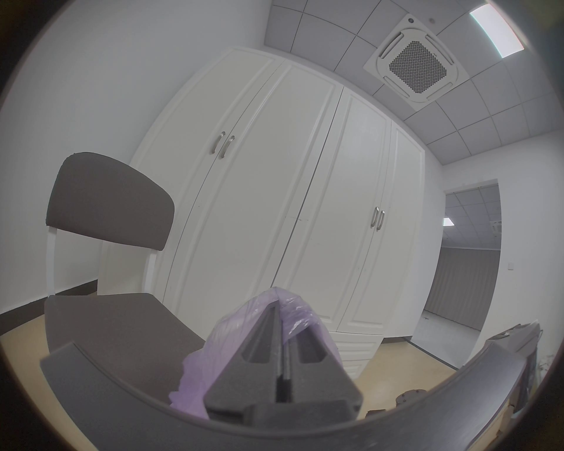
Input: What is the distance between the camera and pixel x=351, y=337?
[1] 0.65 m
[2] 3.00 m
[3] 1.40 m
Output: [1]
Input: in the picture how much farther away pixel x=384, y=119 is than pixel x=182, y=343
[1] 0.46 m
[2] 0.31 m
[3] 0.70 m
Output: [1]
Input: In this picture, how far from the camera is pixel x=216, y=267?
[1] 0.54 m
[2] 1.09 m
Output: [1]
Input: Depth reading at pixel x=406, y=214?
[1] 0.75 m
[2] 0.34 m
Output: [1]
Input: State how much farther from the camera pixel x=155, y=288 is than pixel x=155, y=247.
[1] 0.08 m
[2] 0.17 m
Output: [1]
